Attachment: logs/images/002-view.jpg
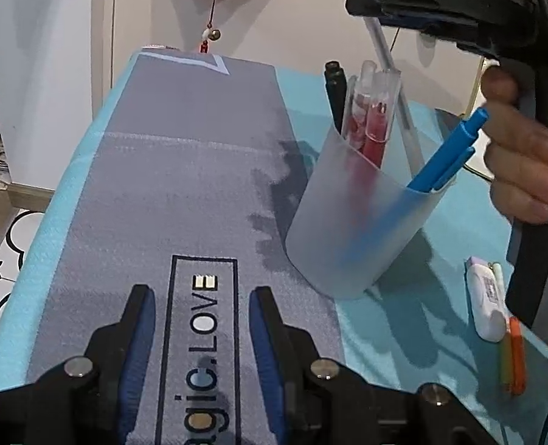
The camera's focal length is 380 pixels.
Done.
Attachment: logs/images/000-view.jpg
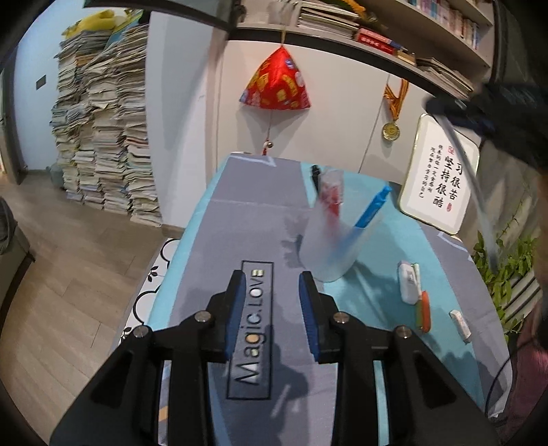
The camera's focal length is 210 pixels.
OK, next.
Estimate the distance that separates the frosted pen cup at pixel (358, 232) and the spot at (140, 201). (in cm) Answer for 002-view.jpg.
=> 14.0 cm
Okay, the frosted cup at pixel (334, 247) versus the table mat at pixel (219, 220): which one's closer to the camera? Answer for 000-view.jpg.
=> The frosted cup
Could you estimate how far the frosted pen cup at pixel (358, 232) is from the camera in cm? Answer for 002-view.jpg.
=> 18.9 cm
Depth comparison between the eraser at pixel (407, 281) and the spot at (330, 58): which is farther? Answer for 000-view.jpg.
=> The spot at (330, 58)
